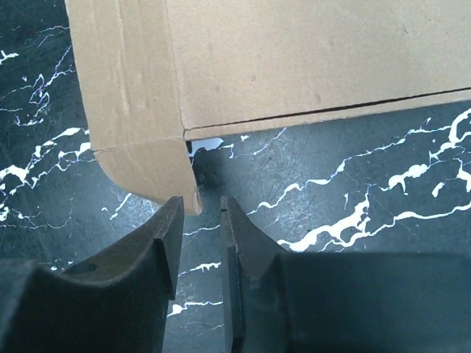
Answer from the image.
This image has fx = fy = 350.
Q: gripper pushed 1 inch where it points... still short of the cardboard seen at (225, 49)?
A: yes
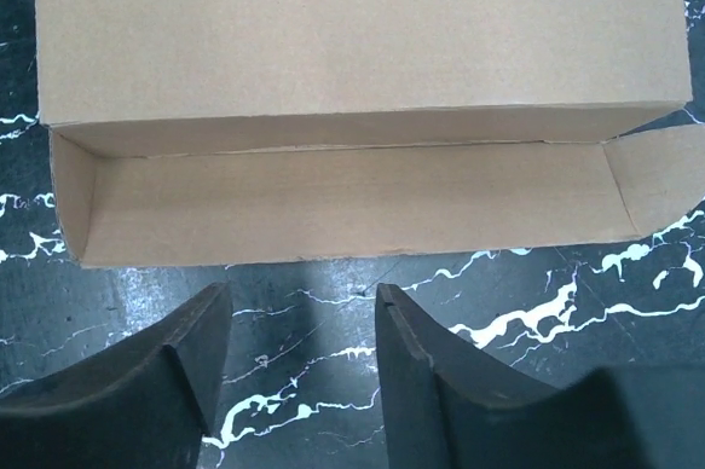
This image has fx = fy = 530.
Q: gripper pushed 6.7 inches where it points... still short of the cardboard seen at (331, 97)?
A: no
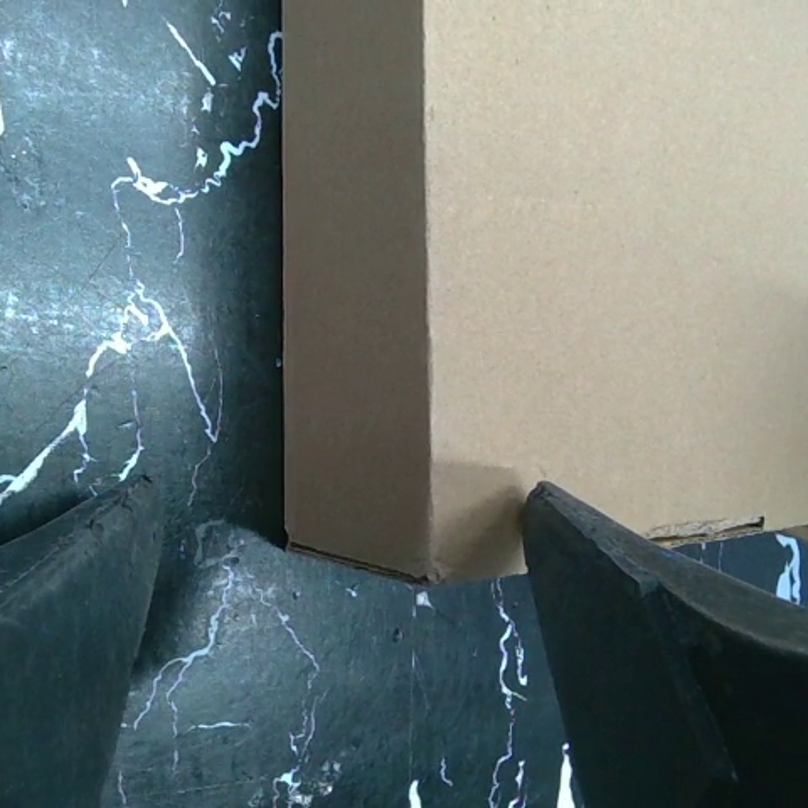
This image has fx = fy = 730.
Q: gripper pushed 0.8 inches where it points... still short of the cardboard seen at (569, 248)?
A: yes
